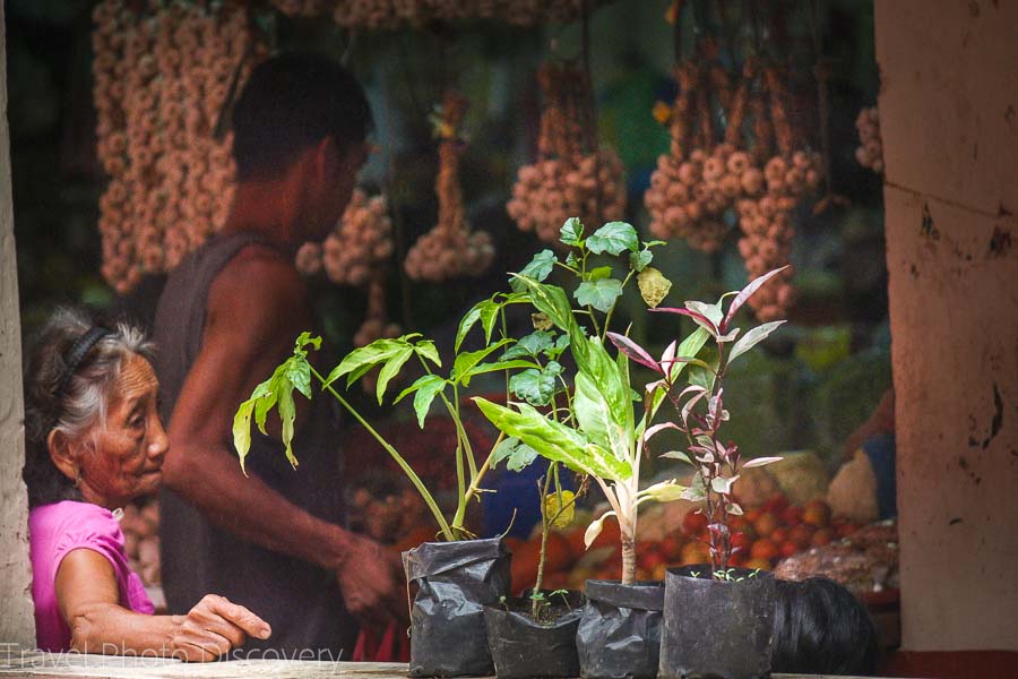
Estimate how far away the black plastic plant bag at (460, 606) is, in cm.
525.8
